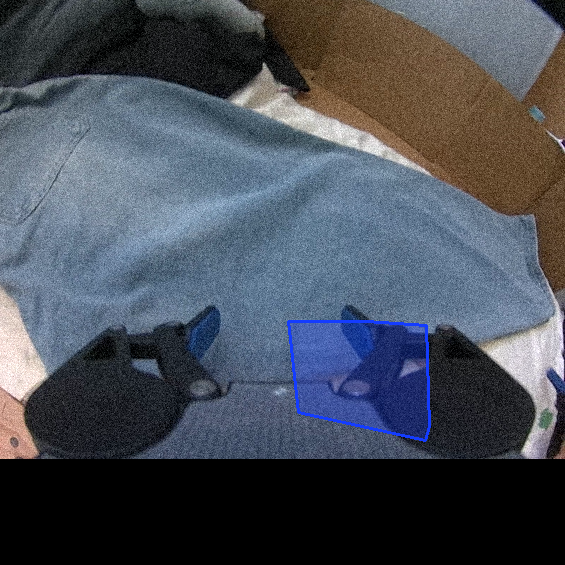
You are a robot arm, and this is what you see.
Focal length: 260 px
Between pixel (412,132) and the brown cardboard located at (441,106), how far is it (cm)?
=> 8.4
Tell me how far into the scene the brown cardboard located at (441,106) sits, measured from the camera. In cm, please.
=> 35.8
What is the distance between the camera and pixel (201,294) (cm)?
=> 18.4
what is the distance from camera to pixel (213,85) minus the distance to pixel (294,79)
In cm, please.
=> -14.4
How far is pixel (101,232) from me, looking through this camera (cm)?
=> 17.6
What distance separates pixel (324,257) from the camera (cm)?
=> 22.7
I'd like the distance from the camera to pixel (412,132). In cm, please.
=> 42.7
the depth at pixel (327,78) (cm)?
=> 46.8
